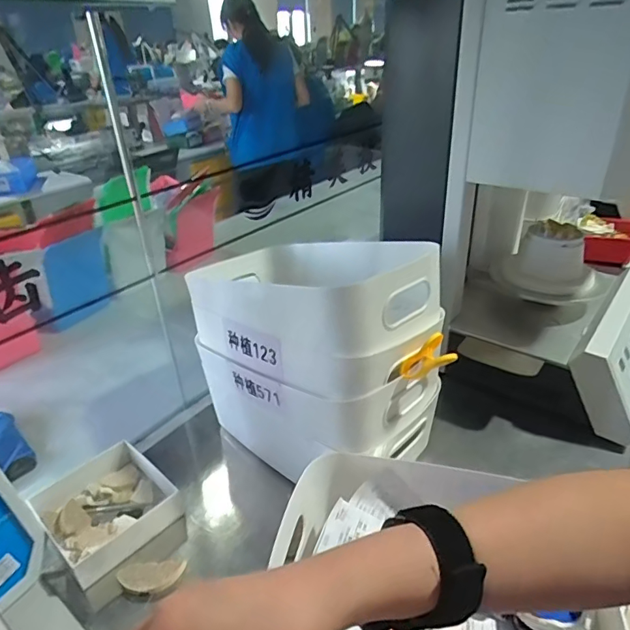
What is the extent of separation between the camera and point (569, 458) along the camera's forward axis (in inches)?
25.99

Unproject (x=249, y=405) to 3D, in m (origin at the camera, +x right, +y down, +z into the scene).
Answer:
(-0.082, 0.112, 0.606)

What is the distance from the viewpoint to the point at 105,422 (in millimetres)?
752

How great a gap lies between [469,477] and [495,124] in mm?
372

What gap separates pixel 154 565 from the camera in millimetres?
532

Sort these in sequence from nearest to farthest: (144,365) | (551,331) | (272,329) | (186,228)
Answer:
(272,329), (551,331), (144,365), (186,228)

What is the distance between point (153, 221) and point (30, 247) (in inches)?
12.61

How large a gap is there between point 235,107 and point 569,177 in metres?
1.94

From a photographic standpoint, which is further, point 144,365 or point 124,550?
point 144,365

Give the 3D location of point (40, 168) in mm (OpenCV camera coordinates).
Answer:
(-1369, -731, 2432)

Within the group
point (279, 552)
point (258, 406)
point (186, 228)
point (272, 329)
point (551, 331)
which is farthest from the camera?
point (186, 228)

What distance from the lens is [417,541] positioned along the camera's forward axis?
0.856 ft

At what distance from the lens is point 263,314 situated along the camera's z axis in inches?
20.97

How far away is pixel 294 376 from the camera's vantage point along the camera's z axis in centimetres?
52.5

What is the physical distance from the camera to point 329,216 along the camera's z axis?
1372mm

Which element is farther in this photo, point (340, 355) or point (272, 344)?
point (272, 344)

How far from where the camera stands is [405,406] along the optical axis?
0.56m

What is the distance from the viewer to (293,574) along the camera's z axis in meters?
0.24

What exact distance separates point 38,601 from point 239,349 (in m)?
0.34

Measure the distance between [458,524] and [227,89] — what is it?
2.44m

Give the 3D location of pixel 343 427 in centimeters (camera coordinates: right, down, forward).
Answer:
(3.0, 11.8, 51.2)

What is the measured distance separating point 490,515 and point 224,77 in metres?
2.45

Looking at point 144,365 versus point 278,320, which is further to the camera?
point 144,365
